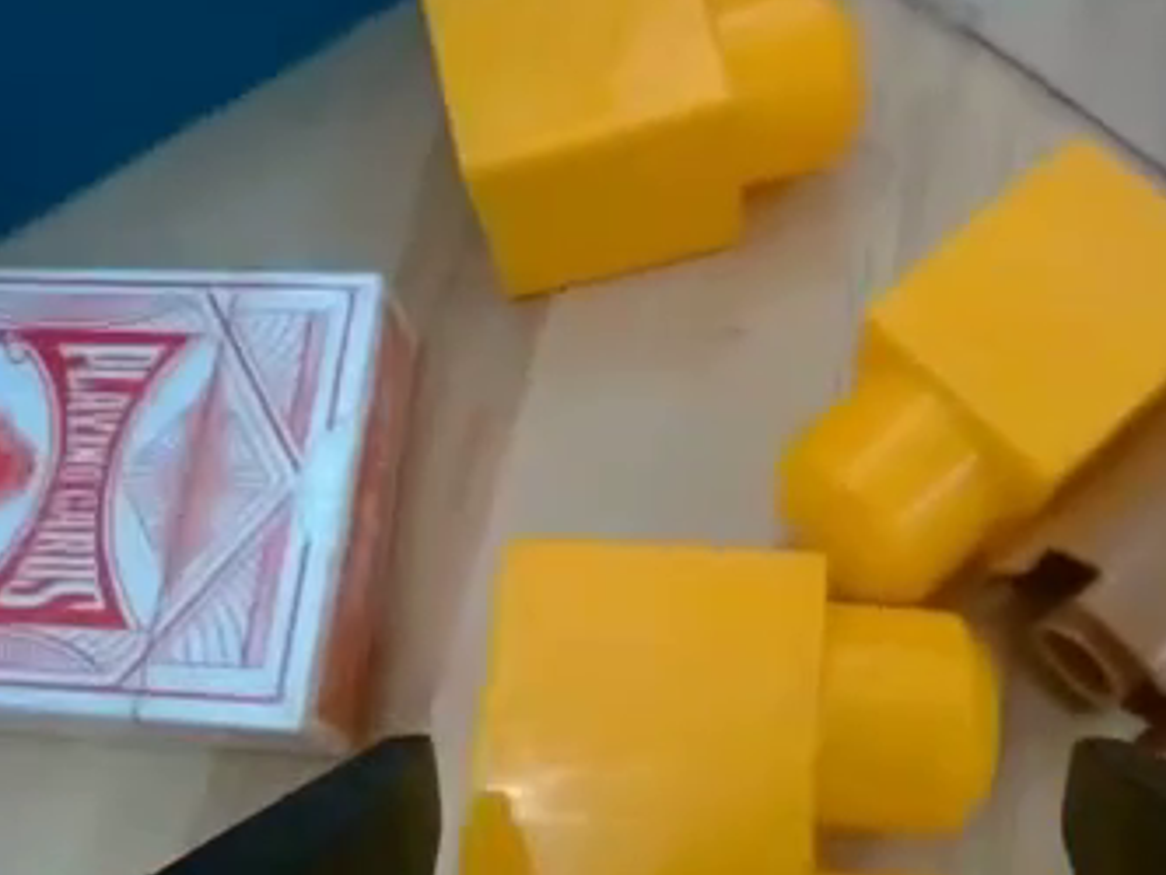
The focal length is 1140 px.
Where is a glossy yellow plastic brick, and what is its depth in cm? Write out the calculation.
Position in the image: (1055, 313)
Edge pixels: (909, 278), (1079, 463)
Apparent size = √((1079 − 909)² + (463 − 278)²) = 251 px
Actual size ≈ 3.1 cm
Depth = focal length × actual size / apparent size = 1140 × 3.1 / 251 = 14.1 cm
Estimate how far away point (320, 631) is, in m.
0.144
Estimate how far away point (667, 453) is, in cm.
16.7
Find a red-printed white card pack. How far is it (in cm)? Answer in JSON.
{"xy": [61, 512], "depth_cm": 15.1}
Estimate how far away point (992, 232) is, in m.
0.138
